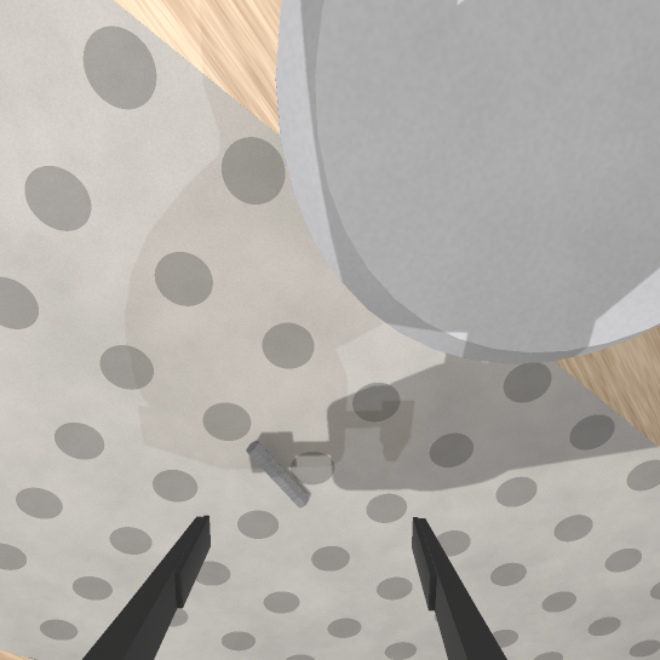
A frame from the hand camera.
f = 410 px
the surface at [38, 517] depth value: 0.229 meters
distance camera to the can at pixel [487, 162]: 0.043 meters
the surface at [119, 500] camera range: 0.226 meters
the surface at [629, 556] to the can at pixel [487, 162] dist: 0.330 meters
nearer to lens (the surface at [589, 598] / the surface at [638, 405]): the surface at [638, 405]
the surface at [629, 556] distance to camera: 0.264 meters
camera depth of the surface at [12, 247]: 0.165 meters
